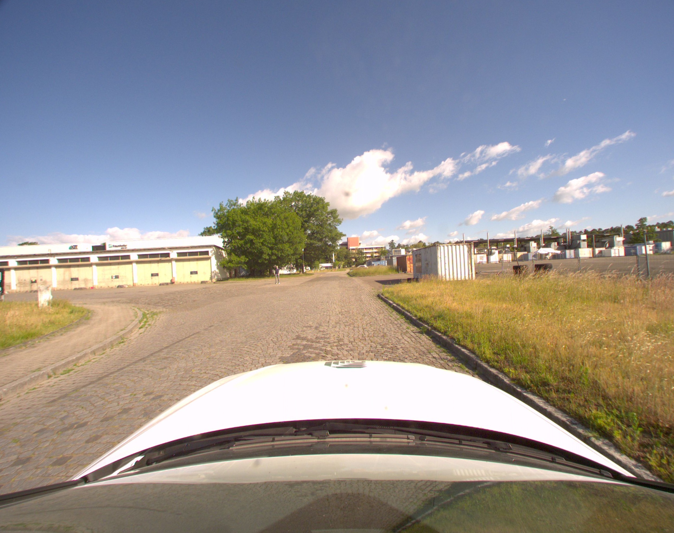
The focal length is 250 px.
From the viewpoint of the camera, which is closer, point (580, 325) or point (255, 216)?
point (580, 325)

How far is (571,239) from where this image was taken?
73.3 meters

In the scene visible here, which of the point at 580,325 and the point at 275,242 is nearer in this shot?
the point at 580,325

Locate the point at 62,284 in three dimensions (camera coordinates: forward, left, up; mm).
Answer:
(38337, 42536, -2924)

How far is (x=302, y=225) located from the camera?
50356 mm

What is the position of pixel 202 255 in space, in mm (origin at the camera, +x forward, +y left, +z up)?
(41881, 23109, 1487)

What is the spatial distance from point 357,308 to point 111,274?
1814 inches

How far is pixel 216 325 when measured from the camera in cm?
743

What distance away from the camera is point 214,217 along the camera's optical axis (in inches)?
1564

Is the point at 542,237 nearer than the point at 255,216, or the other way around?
the point at 255,216

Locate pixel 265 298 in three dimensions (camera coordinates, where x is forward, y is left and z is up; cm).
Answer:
(1373, 413, -178)

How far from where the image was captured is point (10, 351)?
5312mm

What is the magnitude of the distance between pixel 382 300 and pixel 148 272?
4164 cm

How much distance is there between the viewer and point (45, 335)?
6.42m

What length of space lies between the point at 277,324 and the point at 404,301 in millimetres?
4555

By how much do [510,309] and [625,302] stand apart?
2.46m

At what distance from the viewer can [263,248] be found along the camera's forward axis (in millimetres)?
36483

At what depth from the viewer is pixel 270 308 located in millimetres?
10172

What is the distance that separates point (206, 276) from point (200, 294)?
23.2 m

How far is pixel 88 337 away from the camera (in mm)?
6395

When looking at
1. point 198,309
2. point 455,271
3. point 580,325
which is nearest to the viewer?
point 580,325

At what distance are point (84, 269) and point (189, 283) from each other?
52.6 feet

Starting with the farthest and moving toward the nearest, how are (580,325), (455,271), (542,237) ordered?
(542,237) > (455,271) > (580,325)
